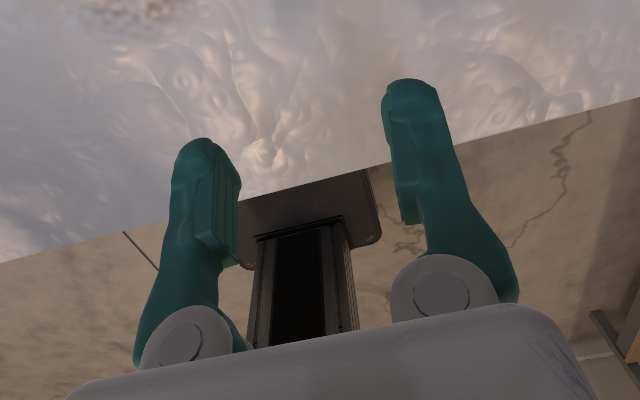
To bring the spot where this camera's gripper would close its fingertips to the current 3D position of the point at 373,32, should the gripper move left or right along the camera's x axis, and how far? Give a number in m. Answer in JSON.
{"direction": "right", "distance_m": 0.029}

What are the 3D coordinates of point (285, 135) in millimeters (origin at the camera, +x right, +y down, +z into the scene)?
(-19, -35, 203)

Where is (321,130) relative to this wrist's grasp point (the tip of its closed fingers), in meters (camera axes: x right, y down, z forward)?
(0.006, -0.018, 0.080)

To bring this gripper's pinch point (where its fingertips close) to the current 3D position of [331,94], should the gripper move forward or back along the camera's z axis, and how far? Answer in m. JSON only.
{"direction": "forward", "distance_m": 0.067}

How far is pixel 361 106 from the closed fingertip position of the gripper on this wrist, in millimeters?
82

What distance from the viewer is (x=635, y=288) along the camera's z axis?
5.223 feet

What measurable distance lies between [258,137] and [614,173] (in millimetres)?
1381

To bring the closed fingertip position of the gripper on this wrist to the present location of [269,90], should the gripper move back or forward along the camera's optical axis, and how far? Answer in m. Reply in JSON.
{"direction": "forward", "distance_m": 0.065}

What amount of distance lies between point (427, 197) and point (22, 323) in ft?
6.77

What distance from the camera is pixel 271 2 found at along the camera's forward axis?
6.33 inches

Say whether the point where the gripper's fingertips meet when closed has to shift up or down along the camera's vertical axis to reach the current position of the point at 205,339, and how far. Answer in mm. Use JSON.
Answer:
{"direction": "down", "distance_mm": 46}

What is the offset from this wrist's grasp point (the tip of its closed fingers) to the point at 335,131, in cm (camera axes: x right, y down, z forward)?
(1.3, -1.8, 8.1)

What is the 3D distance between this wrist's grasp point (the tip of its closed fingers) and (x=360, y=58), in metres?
0.08

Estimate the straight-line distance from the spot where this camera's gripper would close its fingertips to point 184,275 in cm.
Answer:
5.7

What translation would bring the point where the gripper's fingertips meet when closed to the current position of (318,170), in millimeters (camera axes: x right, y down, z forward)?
(4, 2, 97)

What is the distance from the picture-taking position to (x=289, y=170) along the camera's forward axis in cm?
21.8

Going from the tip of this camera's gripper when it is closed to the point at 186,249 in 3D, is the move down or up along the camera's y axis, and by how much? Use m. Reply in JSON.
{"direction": "down", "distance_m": 0.032}

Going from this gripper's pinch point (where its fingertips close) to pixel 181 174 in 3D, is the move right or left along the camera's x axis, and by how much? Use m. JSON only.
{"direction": "left", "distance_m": 0.037}

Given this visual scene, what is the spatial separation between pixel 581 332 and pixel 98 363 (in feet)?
7.76

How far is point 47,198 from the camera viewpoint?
225mm
